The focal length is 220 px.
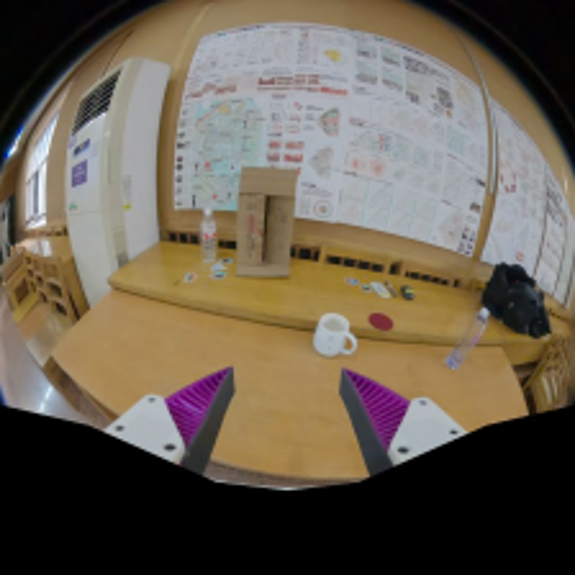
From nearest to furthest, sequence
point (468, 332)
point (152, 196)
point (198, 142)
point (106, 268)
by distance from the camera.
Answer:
1. point (468, 332)
2. point (106, 268)
3. point (198, 142)
4. point (152, 196)

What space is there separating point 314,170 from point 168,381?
94.9 cm

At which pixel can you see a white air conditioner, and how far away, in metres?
(124, 168), 0.652 metres

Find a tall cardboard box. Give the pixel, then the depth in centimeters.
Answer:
[265, 224], 89.7 centimeters

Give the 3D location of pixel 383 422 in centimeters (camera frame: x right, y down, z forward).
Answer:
(4.7, 6.7, 8.8)

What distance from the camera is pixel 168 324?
0.633 metres

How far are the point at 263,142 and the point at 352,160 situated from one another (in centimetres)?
40.7

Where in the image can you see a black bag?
(517,299)

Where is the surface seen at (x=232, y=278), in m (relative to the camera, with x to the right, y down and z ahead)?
(-0.209, -0.031, 0.832)

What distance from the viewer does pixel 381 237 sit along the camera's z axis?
1.003 m

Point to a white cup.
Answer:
(334, 334)

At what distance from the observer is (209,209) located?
0.841m

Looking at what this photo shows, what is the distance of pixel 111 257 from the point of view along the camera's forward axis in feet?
2.498

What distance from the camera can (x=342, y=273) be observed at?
981 millimetres

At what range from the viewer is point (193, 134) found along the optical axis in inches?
33.41

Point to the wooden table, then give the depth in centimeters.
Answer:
(245, 373), 52.7 centimeters

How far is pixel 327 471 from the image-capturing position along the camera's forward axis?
319mm

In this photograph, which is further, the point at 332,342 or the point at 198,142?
the point at 198,142

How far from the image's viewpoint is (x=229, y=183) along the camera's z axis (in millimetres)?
968

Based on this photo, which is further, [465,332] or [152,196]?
[152,196]

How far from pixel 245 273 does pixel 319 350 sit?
43.3 cm

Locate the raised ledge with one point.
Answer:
(386,304)

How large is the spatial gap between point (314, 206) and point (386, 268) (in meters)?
0.462
